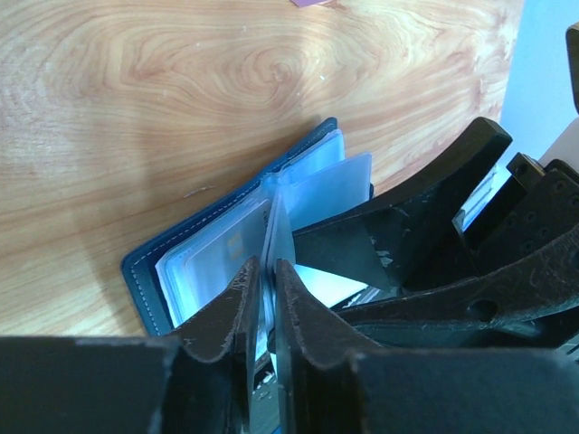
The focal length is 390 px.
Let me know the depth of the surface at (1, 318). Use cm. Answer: From the viewpoint of this photo, the surface at (1, 318) is 13 centimetres away.
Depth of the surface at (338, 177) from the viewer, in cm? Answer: The distance between the lens and the surface at (338, 177) is 21 centimetres.
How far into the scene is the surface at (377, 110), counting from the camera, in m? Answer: In this image, the depth of the surface at (377, 110) is roughly 0.30 metres.
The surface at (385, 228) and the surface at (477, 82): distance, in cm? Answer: The estimated distance from the surface at (477, 82) to the surface at (385, 228) is 39 centimetres.
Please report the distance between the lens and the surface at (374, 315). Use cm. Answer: From where the picture was taken, the surface at (374, 315) is about 15 centimetres away.
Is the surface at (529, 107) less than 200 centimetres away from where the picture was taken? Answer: Yes
